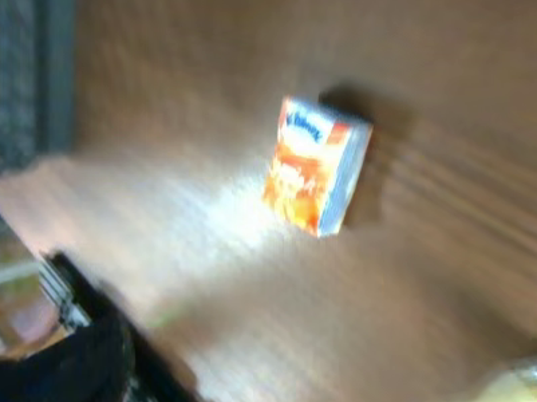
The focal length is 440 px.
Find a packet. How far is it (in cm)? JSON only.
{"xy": [322, 142], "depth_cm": 24.4}
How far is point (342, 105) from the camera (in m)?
0.269
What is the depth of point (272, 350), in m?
0.348
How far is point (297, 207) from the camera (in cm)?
26.7
